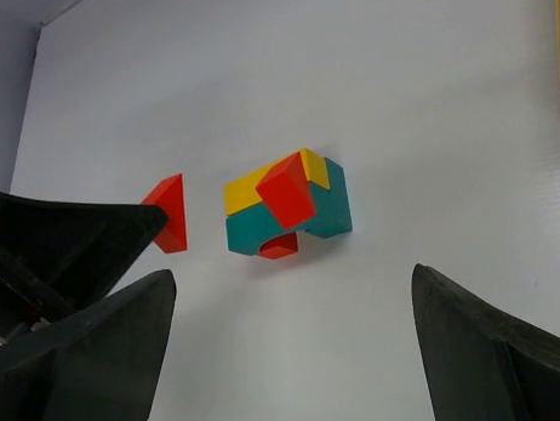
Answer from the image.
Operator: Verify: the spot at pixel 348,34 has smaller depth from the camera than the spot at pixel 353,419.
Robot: no
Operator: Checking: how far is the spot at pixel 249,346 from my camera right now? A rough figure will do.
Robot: around 368 millimeters
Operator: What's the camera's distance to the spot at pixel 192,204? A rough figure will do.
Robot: around 452 millimeters
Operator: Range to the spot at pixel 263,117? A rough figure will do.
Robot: around 424 millimeters
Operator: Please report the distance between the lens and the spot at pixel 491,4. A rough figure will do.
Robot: around 317 millimeters
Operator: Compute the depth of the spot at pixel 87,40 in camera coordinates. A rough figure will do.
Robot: around 679 millimeters
